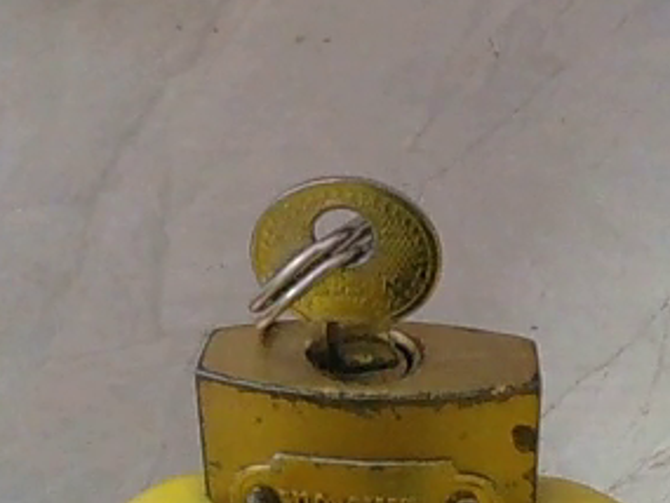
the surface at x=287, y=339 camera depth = 8.8 cm
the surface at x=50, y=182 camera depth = 35.0 cm
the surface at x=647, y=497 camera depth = 22.6 cm
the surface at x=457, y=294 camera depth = 27.1 cm
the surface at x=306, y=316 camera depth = 8.6 cm
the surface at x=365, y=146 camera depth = 30.9 cm
